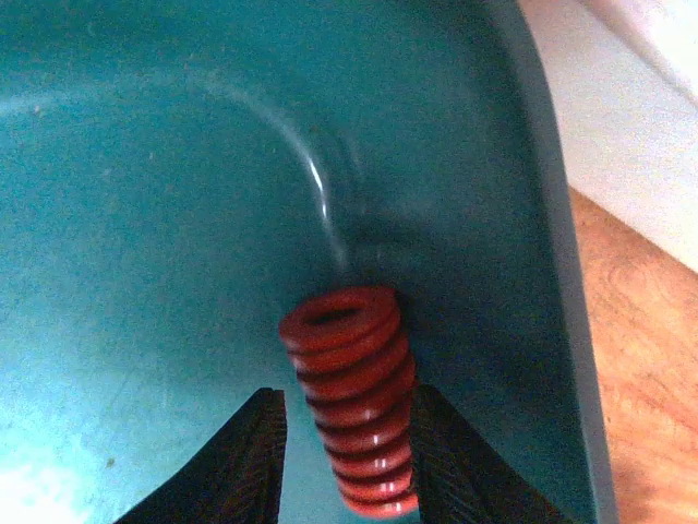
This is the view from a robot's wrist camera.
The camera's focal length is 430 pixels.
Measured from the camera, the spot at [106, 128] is 90 millimetres away.
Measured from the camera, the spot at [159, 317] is 101 millimetres away.
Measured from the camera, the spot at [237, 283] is 107 millimetres away.
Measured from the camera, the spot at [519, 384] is 84 millimetres away.
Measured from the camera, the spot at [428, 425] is 76 millimetres away.
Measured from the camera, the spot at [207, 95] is 94 millimetres away.
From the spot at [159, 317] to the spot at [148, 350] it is 9 millimetres.
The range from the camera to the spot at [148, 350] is 101 millimetres.
